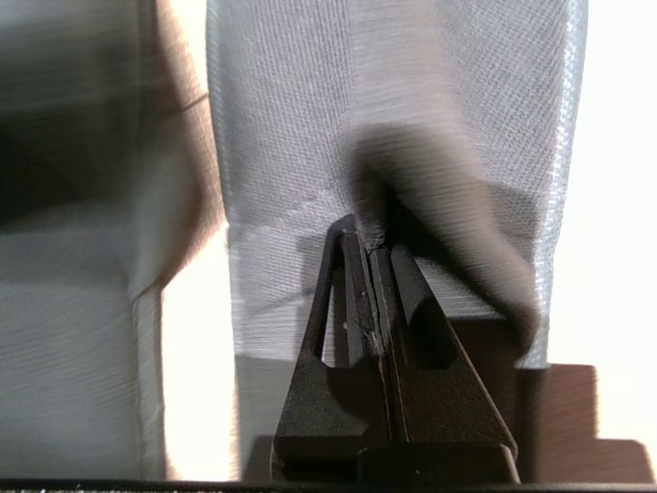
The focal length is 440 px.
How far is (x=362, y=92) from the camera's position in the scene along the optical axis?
15.6cm

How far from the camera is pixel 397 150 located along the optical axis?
14.9 centimetres

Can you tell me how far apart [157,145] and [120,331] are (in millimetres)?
74

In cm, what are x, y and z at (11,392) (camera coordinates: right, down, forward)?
(-13.4, 6.2, 18.4)

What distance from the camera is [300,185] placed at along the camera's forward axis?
0.16 m

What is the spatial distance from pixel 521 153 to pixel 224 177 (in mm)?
106

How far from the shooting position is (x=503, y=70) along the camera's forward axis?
0.492 ft

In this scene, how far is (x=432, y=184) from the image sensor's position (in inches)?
5.66

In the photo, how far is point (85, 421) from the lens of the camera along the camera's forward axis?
17.7 centimetres

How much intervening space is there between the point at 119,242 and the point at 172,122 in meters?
0.05

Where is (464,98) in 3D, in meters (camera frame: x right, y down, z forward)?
(0.047, -0.051, 0.153)

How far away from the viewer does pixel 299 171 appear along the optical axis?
0.16 m

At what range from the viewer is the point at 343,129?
6.21 inches

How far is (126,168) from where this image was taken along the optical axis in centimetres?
17.0

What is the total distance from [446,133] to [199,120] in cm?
8.8

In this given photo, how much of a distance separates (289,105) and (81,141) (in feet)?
0.27

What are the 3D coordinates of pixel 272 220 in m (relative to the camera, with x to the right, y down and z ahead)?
(-0.021, -0.010, 0.166)
